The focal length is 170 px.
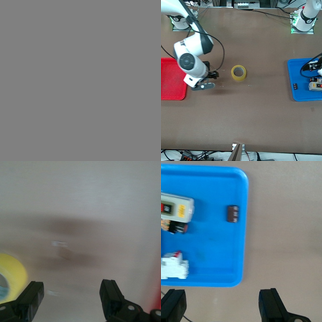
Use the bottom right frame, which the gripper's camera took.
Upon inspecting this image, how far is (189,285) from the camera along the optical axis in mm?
489

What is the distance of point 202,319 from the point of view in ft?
1.898

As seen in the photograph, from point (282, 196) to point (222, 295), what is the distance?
0.357m

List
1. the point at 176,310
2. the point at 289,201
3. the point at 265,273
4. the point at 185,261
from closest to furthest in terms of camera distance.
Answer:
the point at 176,310 → the point at 289,201 → the point at 185,261 → the point at 265,273

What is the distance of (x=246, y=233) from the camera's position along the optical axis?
0.474m

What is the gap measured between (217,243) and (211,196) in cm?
13.5

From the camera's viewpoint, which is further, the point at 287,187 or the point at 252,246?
the point at 252,246

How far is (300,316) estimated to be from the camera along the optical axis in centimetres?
11.0

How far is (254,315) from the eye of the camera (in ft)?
1.922

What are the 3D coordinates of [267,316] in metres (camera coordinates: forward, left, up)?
(0.123, -0.019, -0.054)

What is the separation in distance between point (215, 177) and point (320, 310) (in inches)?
21.90

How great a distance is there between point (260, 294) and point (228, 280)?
0.358 metres

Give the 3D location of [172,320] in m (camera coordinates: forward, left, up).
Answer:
(0.126, 0.053, -0.060)

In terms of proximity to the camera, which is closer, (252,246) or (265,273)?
(252,246)

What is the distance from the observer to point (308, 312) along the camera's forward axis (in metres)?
0.596

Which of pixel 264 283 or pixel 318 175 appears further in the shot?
pixel 264 283

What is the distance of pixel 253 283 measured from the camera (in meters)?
0.537

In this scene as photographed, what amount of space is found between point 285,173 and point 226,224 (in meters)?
0.204

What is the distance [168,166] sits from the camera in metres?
0.374

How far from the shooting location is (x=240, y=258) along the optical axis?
468mm

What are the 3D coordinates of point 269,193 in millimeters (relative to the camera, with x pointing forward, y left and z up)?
(438, -72, 126)

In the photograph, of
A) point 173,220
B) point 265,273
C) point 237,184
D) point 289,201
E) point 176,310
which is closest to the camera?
point 176,310

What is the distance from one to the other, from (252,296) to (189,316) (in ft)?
0.760
